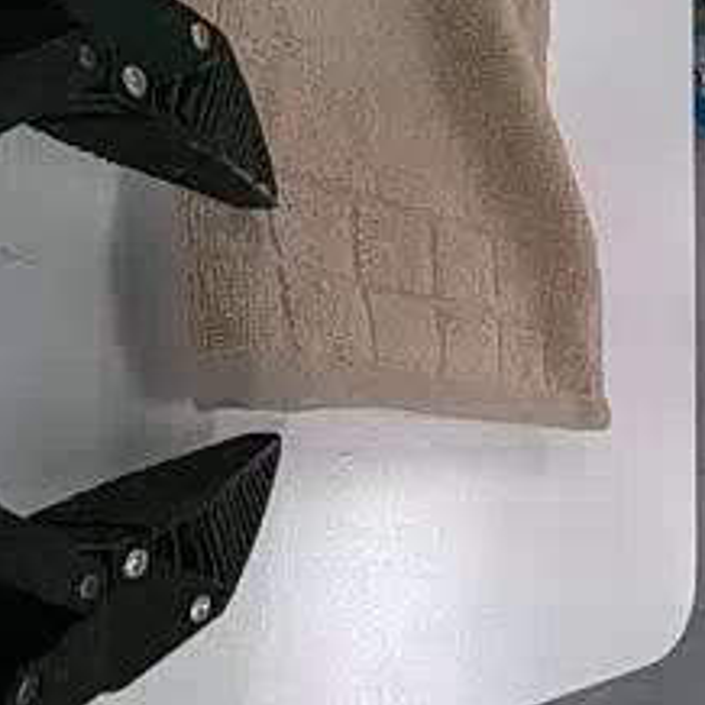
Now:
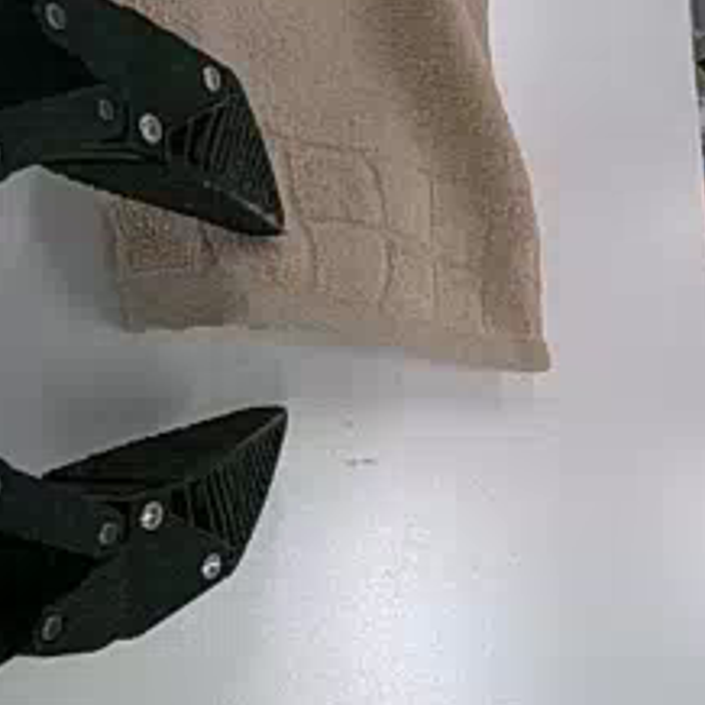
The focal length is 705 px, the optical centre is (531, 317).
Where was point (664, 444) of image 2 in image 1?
[612, 364]
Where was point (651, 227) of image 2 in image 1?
[618, 119]
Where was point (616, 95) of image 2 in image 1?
out of view
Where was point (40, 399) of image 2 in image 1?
out of view
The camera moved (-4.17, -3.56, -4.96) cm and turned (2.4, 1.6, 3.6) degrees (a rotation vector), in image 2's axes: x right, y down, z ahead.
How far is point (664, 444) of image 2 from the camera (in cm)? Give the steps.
Match in image 1: (612, 364)
Lens distortion: small
Without the rotation = (612, 364) rotated by (-2.4, -1.6, -3.6) degrees = (596, 389)
Disparity in x = 596 - 664 = -68 px
Pixels from centre = 596 - 531 = 65 px
Depth = (focal length · move right - pixels from centre · move ahead) / disparity = (705 · (-4.17) - 65 · (-4.96)) / (-68) = (-2939.85 - (-322.4)) / (-68) = -2617.45 / (-68) = 38.5 cm
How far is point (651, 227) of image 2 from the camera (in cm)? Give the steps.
Match in image 1: (618, 119)
Lens distortion: small
Without the rotation = (618, 119) rotated by (-2.4, -1.6, -3.6) degrees = (586, 147)
Disparity in y = 147 - 227 = -80 px
Pixels from centre = 147 - 317 = -170 px
Depth = (focal length · move down - pixels from centre · move ahead) / disparity = (705 · (-3.56) - (-170) · (-4.96)) / (-80) = (-2509.8 - 843.2) / (-80) = -3353 / (-80) = 41.9 cm
